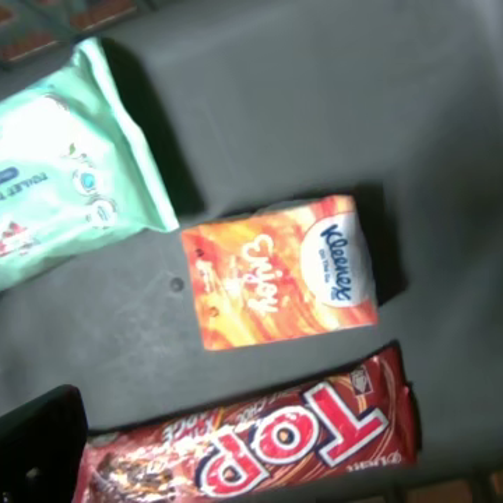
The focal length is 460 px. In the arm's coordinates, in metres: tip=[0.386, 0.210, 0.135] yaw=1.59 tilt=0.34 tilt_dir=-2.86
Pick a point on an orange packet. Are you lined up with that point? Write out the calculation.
Orange packet: pixel (280, 263)
Spot straight below the gripper: (314, 309)
Error right in the image ≈ -0.014 m
Error up in the image ≈ 0.018 m
Image right, in the arm's axes = (cos(yaw), sin(yaw)) = (cos(1.59), sin(1.59)) = (-0.019, 1.000)
Image up, in the arm's axes = (-sin(yaw), cos(yaw)) = (-1.000, -0.019)
Move = error right × image right + error up × image up = -0.014 × (-0.019, 1.000) + 0.018 × (-1.000, -0.019) = (-0.018, -0.014) m
Goal = tip + move = (0.386, 0.210) + (-0.018, -0.014) = (0.368, 0.196) m
Length of the move = √((-0.018)² + (-0.014)²) = 0.023 m
Lined up (within 0.02 m)? 0.023 ≥ 0.02, so no
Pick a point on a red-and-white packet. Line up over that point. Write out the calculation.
Red-and-white packet: pixel (326, 428)
Spot straight below the gripper: (314, 309)
Error right in the image ≈ 0.006 m
Error up in the image ≈ -0.055 m
Image right, in the arm's axes = (cos(yaw), sin(yaw)) = (cos(1.59), sin(1.59)) = (-0.019, 1.000)
Image up, in the arm's axes = (-sin(yaw), cos(yaw)) = (-1.000, -0.019)
Move = error right × image right + error up × image up = 0.006 × (-0.019, 1.000) + (-0.055) × (-1.000, -0.019) = (0.055, 0.007) m
Goal = tip + move = (0.386, 0.210) + (0.055, 0.007) = (0.441, 0.217) m
Length of the move = √(0.055² + 0.007²) = 0.055 m
Lined up already (within 0.02 m)? 0.055 ≥ 0.02, so no
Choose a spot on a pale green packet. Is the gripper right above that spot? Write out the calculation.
Pale green packet: pixel (31, 187)
Spot straight below the gripper: (314, 309)
Error right in the image ≈ -0.122 m
Error up in the image ≈ 0.046 m
Image right, in the arm's axes = (cos(yaw), sin(yaw)) = (cos(1.59), sin(1.59)) = (-0.019, 1.000)
Image up, in the arm's axes = (-sin(yaw), cos(yaw)) = (-1.000, -0.019)
Move = error right × image right + error up × image up = -0.122 × (-0.019, 1.000) + 0.046 × (-1.000, -0.019) = (-0.044, -0.123) m
Goal = tip + move = (0.386, 0.210) + (-0.044, -0.123) = (0.342, 0.087) m
Length of the move = √((-0.044)² + (-0.123)²) = 0.131 m
Lined up (within 0.02 m)? 0.131 ≥ 0.02, so no
